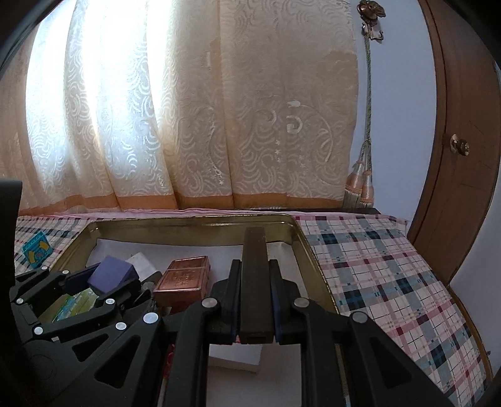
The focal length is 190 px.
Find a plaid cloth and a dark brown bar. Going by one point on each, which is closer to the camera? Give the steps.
Plaid cloth: at (391, 275), depth: about 19.3 cm
Dark brown bar: at (254, 282), depth: about 9.8 cm
Depths: 9.8 < 19.3
Closer: dark brown bar
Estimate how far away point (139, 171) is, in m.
0.29
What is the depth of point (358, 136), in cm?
31.9
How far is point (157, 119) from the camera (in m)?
0.25
